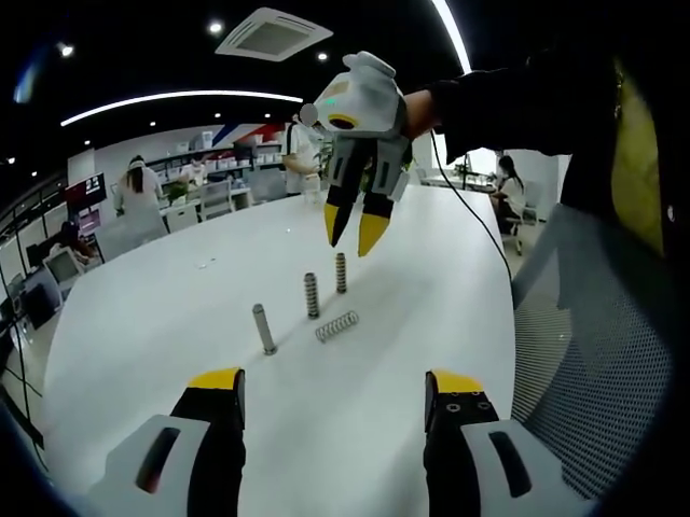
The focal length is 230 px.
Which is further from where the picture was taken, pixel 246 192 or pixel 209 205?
pixel 246 192

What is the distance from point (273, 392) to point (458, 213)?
874 millimetres

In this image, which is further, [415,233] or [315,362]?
[415,233]

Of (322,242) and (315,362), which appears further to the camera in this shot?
(322,242)

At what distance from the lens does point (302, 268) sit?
41.3 cm

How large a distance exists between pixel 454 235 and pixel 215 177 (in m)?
5.237

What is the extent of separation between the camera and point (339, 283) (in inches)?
12.82

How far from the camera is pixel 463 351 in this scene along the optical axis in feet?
0.673

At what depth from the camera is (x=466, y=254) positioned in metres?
0.431

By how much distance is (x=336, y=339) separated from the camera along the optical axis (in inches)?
9.59

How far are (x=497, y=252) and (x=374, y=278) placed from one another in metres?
0.318

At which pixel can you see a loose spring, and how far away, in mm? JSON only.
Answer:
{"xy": [336, 324], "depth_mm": 259}

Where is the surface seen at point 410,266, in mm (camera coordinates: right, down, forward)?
(127, -2, 399)

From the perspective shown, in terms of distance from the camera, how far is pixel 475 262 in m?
0.397

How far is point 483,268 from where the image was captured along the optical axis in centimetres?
36.9

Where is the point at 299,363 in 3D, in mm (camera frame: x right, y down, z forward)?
(-41, 96, 213)

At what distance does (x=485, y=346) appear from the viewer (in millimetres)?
205

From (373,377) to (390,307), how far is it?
0.116 meters
